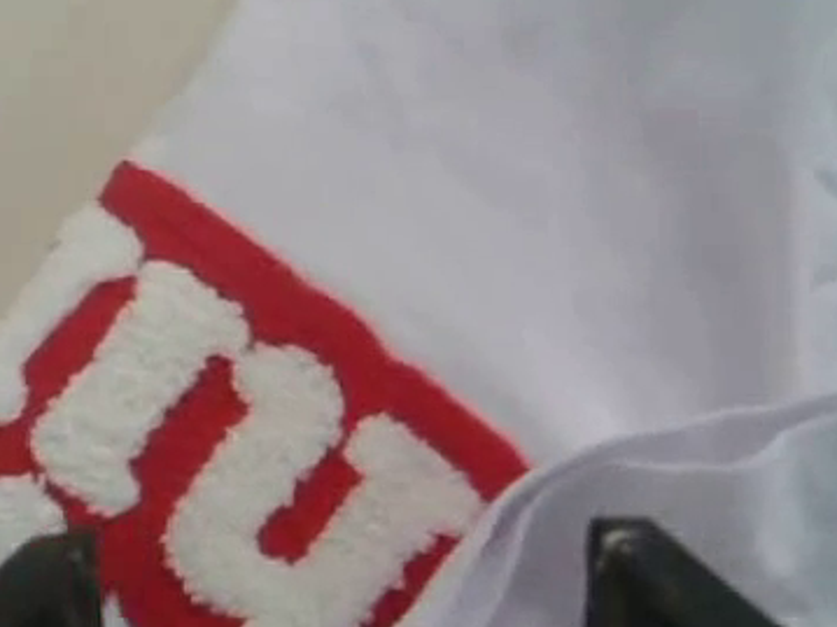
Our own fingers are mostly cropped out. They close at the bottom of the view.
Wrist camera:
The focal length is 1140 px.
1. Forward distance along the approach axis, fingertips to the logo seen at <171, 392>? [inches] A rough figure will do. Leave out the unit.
3
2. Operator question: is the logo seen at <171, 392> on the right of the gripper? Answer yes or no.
no
